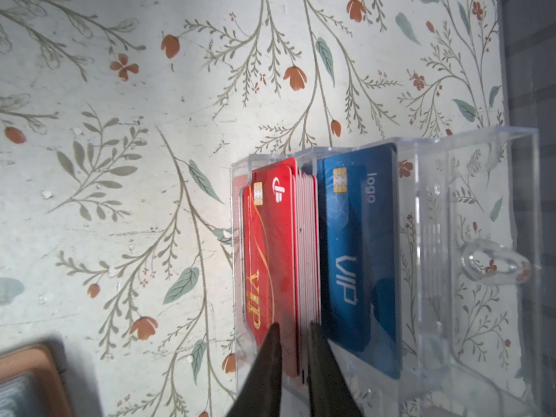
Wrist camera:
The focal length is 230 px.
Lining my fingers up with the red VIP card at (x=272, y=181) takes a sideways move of 0.9 cm to the left.
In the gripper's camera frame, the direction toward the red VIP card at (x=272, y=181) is up.
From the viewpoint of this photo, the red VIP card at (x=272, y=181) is 10.8 cm away.
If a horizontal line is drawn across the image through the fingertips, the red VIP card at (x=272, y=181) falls above it.
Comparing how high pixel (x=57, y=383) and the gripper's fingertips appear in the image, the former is lower.
